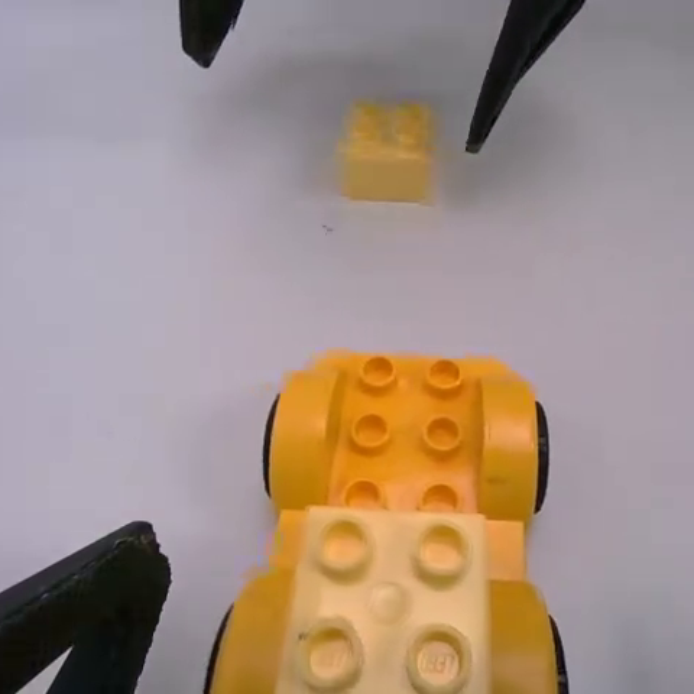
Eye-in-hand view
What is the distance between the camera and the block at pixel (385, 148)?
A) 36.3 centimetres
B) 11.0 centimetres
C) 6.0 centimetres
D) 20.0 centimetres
D) 20.0 centimetres
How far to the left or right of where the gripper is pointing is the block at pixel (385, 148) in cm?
left 1.7 centimetres
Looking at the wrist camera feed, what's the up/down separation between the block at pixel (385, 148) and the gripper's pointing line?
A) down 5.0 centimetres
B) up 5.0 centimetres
B) up 5.0 centimetres
